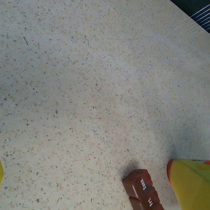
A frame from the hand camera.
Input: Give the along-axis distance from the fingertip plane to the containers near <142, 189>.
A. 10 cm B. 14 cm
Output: A. 10 cm
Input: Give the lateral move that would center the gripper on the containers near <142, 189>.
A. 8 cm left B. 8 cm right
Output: B. 8 cm right
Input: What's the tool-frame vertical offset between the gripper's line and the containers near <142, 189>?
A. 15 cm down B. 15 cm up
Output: A. 15 cm down
